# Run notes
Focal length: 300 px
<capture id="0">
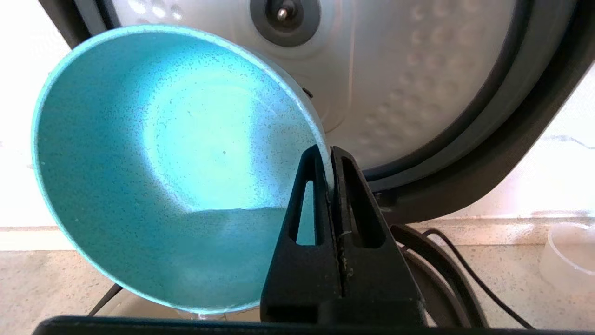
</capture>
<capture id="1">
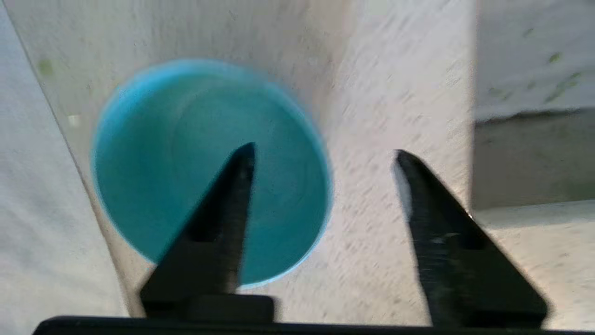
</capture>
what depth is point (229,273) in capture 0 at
14.9 cm
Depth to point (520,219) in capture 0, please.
44.7 cm
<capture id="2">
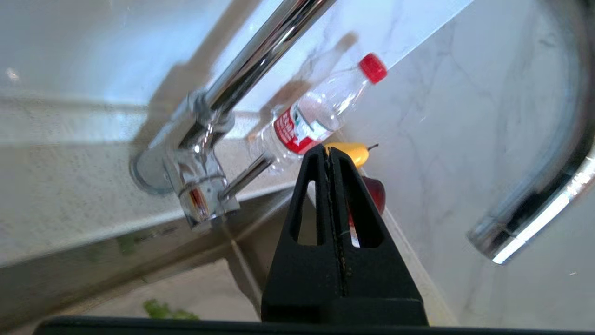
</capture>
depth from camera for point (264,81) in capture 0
13.8 cm
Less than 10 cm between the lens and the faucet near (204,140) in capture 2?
No
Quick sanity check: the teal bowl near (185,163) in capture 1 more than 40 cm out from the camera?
No
